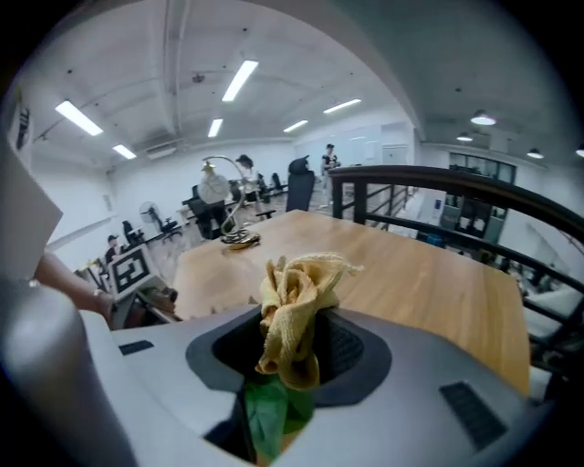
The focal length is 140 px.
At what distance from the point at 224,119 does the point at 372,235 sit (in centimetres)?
558.6

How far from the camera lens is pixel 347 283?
327 mm

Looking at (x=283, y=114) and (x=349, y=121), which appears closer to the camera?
(x=349, y=121)

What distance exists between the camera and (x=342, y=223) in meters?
0.665

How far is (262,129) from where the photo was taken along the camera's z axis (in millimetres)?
4673

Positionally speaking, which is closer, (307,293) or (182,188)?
(307,293)

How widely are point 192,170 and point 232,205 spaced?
3.624m

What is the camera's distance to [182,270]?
486 millimetres

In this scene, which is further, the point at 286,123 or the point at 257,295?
the point at 286,123

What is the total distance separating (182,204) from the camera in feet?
13.349

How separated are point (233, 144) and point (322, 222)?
219.38 inches

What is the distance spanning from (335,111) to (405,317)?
594.5cm

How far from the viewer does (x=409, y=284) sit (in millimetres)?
273

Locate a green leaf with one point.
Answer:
[268,414]

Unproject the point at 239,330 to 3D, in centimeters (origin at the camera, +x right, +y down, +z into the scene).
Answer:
(-2.8, 5.1, 6.5)

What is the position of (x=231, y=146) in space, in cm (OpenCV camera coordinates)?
(-224.3, -342.5, 442.0)

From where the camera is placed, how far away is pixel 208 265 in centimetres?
49.8

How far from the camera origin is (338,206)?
778mm

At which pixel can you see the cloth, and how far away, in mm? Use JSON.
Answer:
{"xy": [293, 310], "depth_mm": 75}
